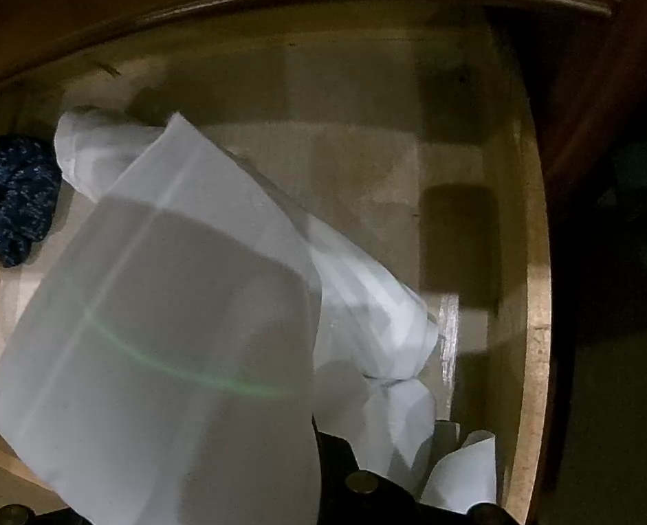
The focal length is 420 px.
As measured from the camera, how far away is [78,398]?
0.196 ft

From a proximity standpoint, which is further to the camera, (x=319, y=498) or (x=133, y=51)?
(x=133, y=51)

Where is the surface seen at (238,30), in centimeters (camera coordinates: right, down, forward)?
(-5.2, -16.2, 25.8)

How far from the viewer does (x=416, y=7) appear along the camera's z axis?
0.226 metres

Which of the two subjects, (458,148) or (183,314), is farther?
(458,148)

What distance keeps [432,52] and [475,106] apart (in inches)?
1.86

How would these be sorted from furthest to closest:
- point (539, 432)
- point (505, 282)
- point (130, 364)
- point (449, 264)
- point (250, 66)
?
point (250, 66) → point (449, 264) → point (505, 282) → point (539, 432) → point (130, 364)

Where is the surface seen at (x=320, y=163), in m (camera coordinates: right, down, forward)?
(-0.001, -0.056, 0.238)

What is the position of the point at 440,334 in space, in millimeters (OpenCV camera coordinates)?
(60, 35, 208)

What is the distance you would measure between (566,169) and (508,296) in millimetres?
71

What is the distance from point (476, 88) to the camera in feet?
0.723

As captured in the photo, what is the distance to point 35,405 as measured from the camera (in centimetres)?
5.6

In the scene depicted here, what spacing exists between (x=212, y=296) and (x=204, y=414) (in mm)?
23

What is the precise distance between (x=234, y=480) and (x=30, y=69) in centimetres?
15.9

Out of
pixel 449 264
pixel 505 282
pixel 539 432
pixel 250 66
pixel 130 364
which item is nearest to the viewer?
pixel 130 364

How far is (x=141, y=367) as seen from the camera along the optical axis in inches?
2.64

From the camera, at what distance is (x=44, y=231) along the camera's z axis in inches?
10.07

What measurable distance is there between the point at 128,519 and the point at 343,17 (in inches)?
11.13

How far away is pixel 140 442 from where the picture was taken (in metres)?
0.062

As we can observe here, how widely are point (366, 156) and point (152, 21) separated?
5.81 inches

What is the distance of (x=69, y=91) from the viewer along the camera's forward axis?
0.286 meters

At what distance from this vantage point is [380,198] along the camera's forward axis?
0.228 meters

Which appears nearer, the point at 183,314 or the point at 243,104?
the point at 183,314
